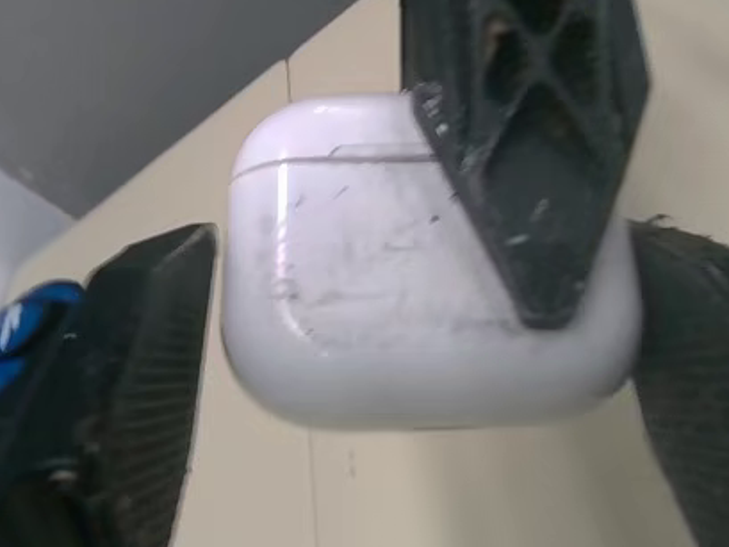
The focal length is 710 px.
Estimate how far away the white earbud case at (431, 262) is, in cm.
8.6
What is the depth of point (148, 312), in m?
0.073
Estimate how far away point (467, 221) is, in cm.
8.5
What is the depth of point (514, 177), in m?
0.075
